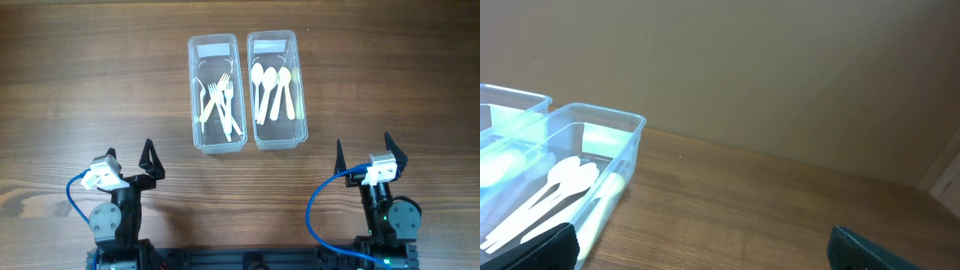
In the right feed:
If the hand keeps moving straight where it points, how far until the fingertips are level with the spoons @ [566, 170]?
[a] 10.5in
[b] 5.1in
a
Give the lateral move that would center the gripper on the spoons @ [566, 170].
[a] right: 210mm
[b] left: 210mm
b
